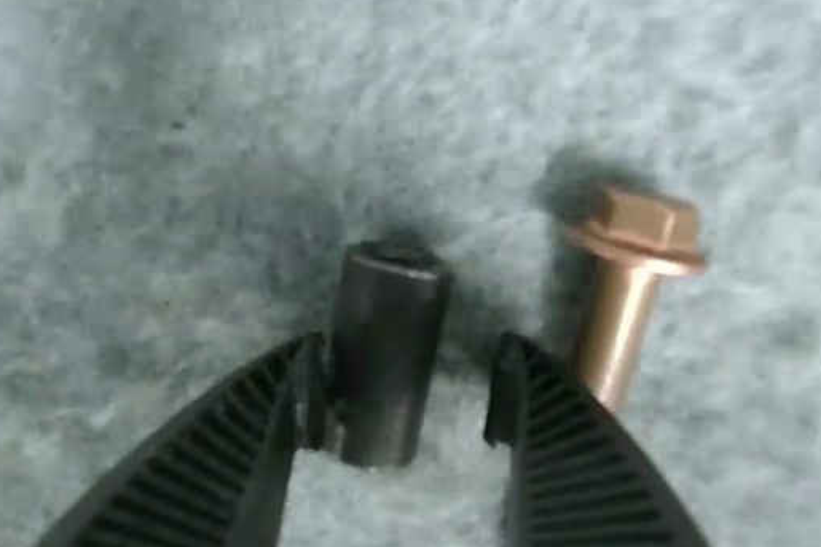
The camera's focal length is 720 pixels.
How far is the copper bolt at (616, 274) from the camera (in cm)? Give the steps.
Physical size ≈ 2.8 cm
Opposite edges: (573, 345), (664, 197)
Size in the image = √((664 − 573)² + (345 − 197)²) = 174 px
Depth = focal length × physical size ÷ size in the image = 720 × 2.8 ÷ 174 = 11.6 cm
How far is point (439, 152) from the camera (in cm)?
12.3
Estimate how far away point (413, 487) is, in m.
0.130
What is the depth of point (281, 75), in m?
0.127
